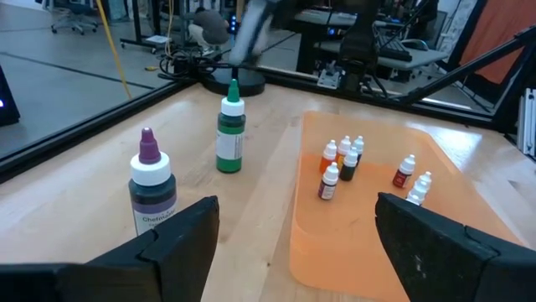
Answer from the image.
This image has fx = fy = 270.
<question>If the gripper always grabs whichever remaining object is closest to the camera, would it grab the purple bottle located at (152, 184) later than the green bottle located at (231, 117)?
A: yes
B: no</question>
<answer>B</answer>
<question>A shout from the camera bounces off each object. Which of the purple bottle located at (152, 184) or the green bottle located at (231, 117) sends its echo back slower?
A: the green bottle
B: the purple bottle</question>
<answer>A</answer>
